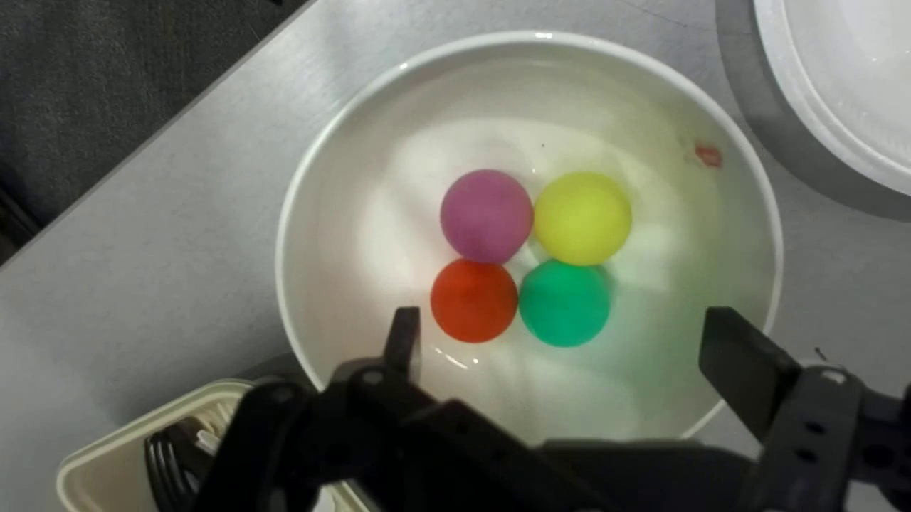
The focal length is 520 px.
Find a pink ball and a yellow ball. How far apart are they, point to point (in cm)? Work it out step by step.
Pink ball: at (486, 217), depth ≈ 21.3 cm
Yellow ball: at (582, 219), depth ≈ 20.9 cm
Difference in the image plane ≈ 3.8 cm
Depth difference = 21.3 - 20.9 = 0.4 cm
Straight-line distance = √(difference in the image plane² + depth difference²) = √(3.8² + 0.4²) = 3.8 cm
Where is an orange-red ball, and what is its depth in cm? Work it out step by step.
Pixel: (474, 300)
Edge pixels: (431, 294), (516, 310)
Size in the image = √((516 - 431)² + (310 - 294)²) = 86 px
Real size ≈ 4.0 cm
Distance = focal length · real size / size in the image = 520 · 4.0 / 86 = 24.2 cm
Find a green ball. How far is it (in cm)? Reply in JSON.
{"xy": [564, 304], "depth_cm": 22.3}
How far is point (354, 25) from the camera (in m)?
0.228
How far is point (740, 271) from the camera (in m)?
0.190
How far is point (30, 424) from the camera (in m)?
0.340
